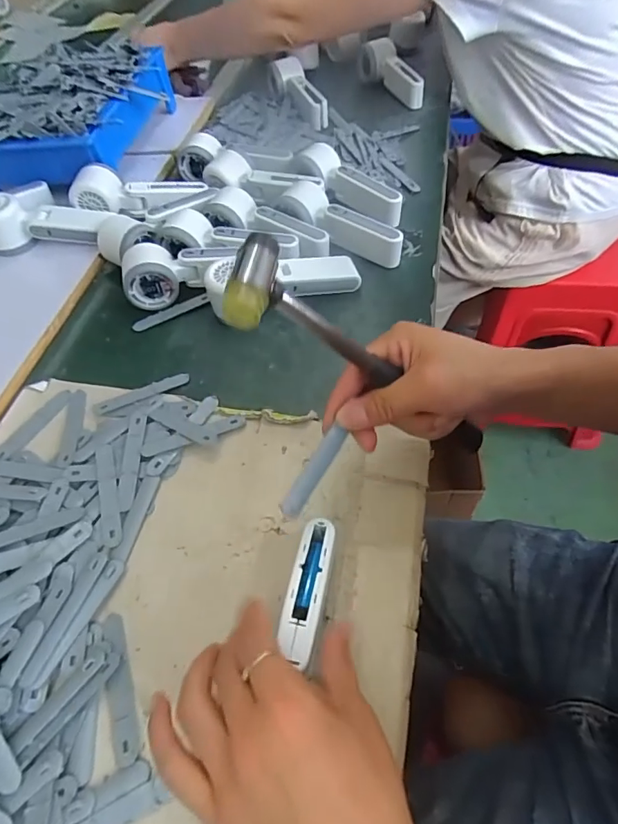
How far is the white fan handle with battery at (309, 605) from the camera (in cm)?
32.5
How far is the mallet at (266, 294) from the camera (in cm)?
32.2
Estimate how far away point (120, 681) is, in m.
0.321
